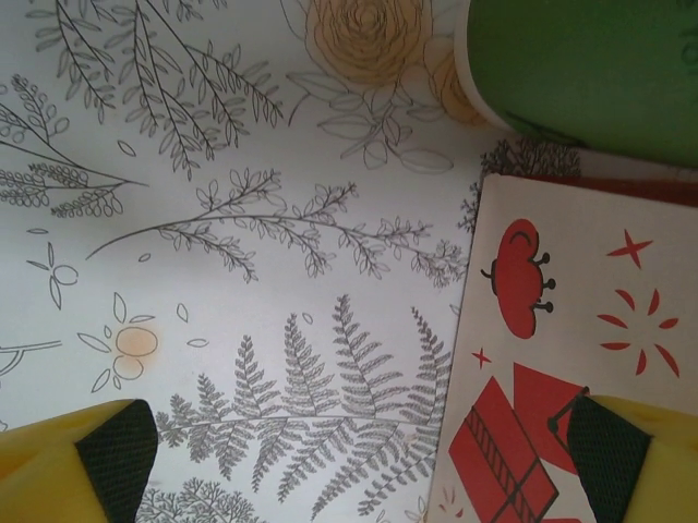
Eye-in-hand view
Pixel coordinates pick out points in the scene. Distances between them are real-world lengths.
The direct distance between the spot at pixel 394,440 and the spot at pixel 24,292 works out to 0.146 m.
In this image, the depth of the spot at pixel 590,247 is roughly 0.112 m.
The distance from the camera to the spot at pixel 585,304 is 0.114 m.
